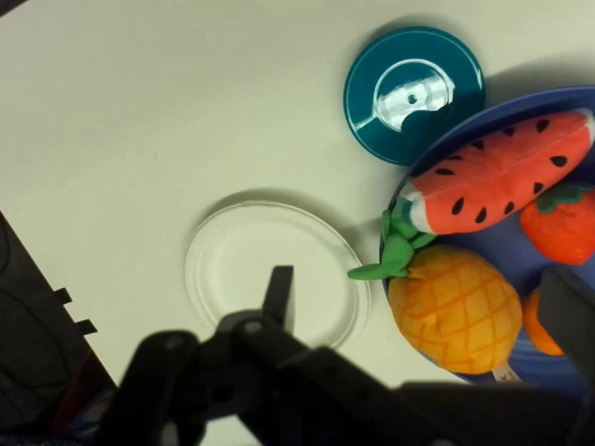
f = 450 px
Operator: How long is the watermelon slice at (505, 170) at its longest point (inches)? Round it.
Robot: Approximately 5 inches.
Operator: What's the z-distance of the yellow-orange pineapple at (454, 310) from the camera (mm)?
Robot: Somewhere near 301 millimetres.
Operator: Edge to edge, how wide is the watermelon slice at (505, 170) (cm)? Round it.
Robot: I'd say 5 centimetres.
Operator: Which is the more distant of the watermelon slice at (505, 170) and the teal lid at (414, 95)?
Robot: the teal lid
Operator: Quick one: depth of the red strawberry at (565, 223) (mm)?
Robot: About 292 millimetres from the camera.
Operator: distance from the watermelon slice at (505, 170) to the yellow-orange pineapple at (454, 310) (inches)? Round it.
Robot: approx 4 inches
